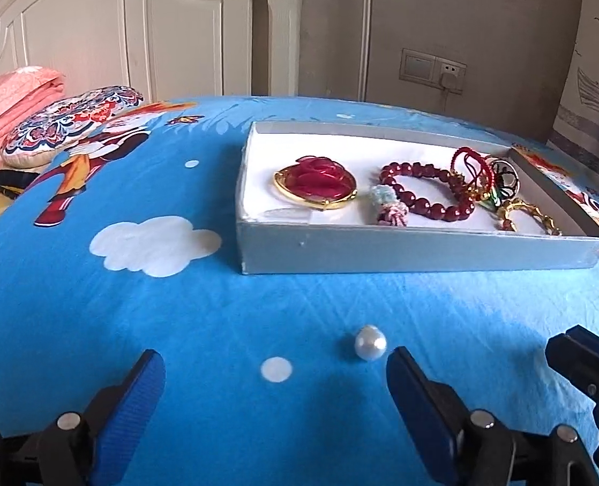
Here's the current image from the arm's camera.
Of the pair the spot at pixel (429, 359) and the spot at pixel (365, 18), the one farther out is the spot at pixel (365, 18).
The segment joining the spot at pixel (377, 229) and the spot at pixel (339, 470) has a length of 11.0 centimeters.
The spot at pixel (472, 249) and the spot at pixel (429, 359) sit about 7.4 centimeters from each other.
